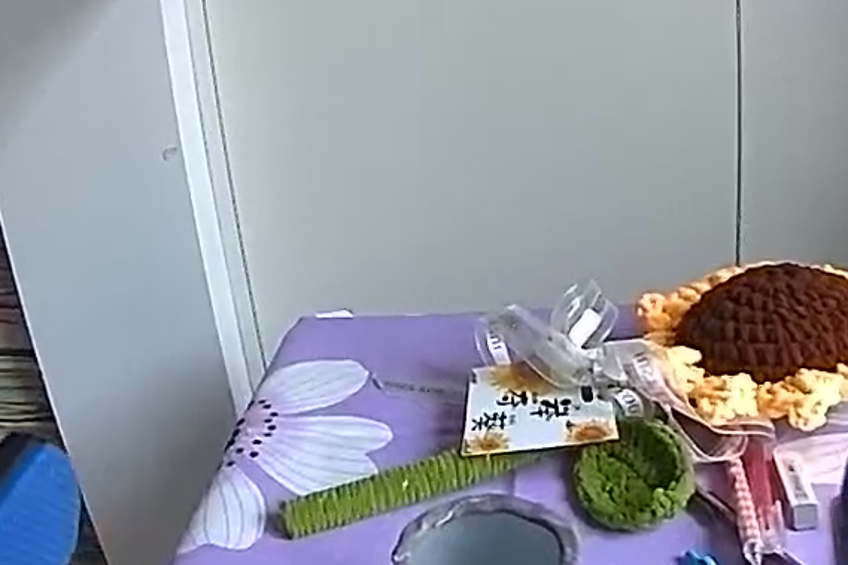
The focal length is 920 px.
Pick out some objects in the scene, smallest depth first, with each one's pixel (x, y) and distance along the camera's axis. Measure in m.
- green crocheted stem: [641, 479], 0.494 m
- green crocheted stem: [409, 485], 0.506 m
- small printed card: [510, 409], 0.552 m

